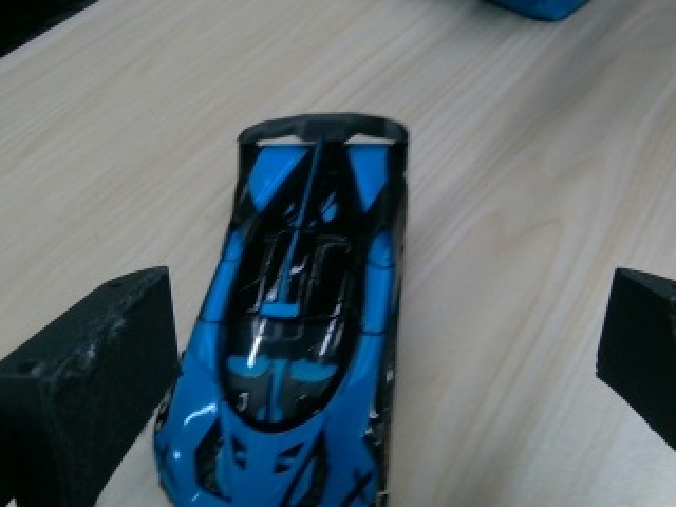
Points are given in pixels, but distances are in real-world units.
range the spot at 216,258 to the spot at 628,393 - 155 millimeters
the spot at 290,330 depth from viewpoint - 141 millimeters
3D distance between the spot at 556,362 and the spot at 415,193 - 88 millimeters
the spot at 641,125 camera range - 201 millimeters
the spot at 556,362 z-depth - 150 millimeters
